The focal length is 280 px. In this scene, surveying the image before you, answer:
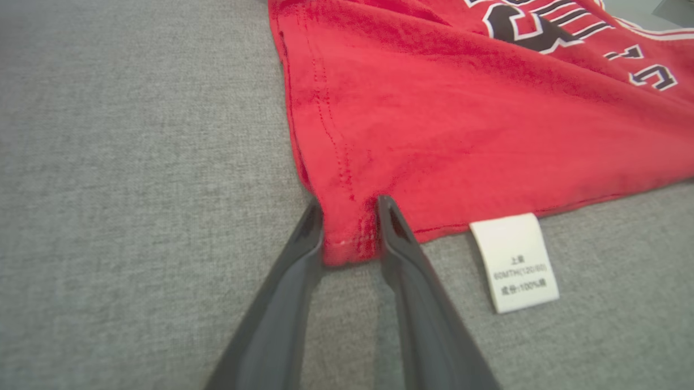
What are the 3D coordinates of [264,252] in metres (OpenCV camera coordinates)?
(-0.027, 0.019, 0.091)

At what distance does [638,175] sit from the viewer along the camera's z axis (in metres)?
0.131

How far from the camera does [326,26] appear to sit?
0.158 metres

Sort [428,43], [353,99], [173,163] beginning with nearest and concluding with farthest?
[173,163], [353,99], [428,43]

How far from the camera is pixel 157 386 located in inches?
2.74

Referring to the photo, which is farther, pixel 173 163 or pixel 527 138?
pixel 527 138

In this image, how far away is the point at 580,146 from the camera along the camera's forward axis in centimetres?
13.5

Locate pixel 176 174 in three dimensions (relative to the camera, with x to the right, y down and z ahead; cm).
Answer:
(-6.4, -0.8, 10.1)

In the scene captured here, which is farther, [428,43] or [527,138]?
[428,43]

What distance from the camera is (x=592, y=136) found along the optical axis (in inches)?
5.53

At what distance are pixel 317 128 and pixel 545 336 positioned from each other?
0.114m

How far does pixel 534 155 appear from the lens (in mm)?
128

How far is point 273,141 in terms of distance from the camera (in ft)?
0.377

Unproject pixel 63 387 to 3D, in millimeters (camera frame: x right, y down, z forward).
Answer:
(-73, 50, 66)

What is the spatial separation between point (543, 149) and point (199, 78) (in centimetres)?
17.0

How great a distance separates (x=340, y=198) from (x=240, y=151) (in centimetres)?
4.5

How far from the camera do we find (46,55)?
5.08 inches

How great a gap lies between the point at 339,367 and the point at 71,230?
0.096 m

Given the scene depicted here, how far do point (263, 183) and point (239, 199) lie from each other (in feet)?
0.036

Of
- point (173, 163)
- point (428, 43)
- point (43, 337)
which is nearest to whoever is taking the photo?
point (43, 337)

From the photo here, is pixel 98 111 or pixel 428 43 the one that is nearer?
pixel 98 111

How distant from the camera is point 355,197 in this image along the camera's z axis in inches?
4.02
